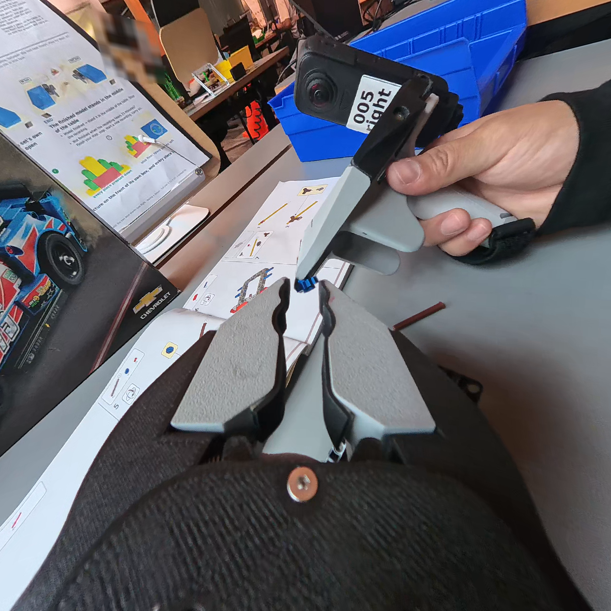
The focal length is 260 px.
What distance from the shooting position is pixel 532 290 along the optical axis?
6.85 inches

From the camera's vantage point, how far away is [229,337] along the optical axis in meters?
0.091

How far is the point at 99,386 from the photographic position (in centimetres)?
29.0

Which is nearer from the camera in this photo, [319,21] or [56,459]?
[56,459]

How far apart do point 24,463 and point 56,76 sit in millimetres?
481

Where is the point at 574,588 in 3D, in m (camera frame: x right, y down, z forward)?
(0.044, 0.046, 0.042)

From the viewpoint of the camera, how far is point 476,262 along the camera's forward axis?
0.188m

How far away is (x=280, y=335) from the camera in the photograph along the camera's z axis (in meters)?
0.107

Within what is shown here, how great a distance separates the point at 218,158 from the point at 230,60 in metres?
2.014

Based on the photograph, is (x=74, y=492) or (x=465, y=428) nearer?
(x=465, y=428)

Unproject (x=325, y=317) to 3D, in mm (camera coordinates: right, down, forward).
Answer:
(8, 5, 106)

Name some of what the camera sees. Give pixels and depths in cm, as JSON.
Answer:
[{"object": "brown axle", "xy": [418, 315], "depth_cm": 19.0}, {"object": "propped printed sheet", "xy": [99, 115], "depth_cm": 36.7}, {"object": "gear", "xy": [305, 284], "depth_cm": 14.1}, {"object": "blue bin", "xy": [446, 66], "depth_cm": 26.0}, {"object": "open instruction booklet", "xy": [281, 231], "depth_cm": 33.9}]

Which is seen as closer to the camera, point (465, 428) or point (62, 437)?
point (465, 428)

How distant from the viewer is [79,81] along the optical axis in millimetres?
360

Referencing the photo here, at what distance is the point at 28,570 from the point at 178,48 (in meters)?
2.104

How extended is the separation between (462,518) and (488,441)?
22 mm

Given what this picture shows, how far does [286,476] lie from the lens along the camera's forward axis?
0.051m

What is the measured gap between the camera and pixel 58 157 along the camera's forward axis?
337mm
